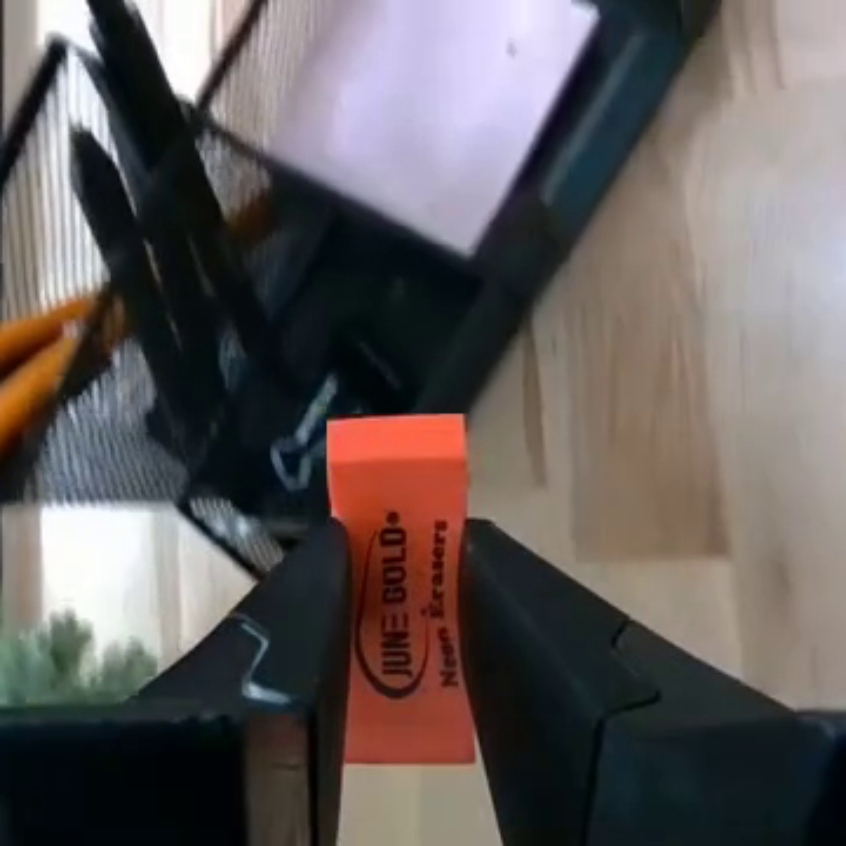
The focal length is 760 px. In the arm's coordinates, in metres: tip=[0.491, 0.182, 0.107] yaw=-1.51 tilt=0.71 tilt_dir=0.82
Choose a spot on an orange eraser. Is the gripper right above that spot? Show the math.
Orange eraser: pixel (400, 576)
Going straight down, the gripper lands at: (421, 562)
Gap right in the picture ≈ 0.002 m
Gap up in the picture ≈ -0.001 m
Picture right, in the arm's axes = (cos(yaw), sin(yaw)) = (cos(-1.51), sin(-1.51)) = (0.061, -0.998)
Picture up, in the arm's axes = (-sin(yaw), cos(yaw)) = (0.998, 0.061)
Move = gap right · picture right + gap up · picture up = 0.002 · (0.061, -0.998) + (-0.001) · (0.998, 0.061) = (-0.001, -0.002) m
Target = tip + move = (0.491, 0.182) + (-0.001, -0.002) = (0.490, 0.180) m
Distance to move = √((-0.001)² + (-0.002)²) = 0.002 m
Lined up (within 0.02 m)? 0.002 < 0.02, so yes
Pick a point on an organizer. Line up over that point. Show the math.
Organizer: pixel (370, 353)
Going straight down, the gripper lands at: (421, 562)
Gap right in the picture ≈ -0.057 m
Gap up in the picture ≈ 0.057 m
Picture right, in the arm's axes = (cos(yaw), sin(yaw)) = (cos(-1.51), sin(-1.51)) = (0.061, -0.998)
Picture up, in the arm's axes = (-sin(yaw), cos(yaw)) = (0.998, 0.061)
Move = gap right · picture right + gap up · picture up = -0.057 · (0.061, -0.998) + 0.057 · (0.998, 0.061) = (0.053, 0.060) m
Target = tip + move = (0.491, 0.182) + (0.053, 0.060) = (0.544, 0.242) m
Distance to move = √(0.053² + 0.060²) = 0.080 m
Already lined up (within 0.02 m)? 0.080 ≥ 0.02, so no
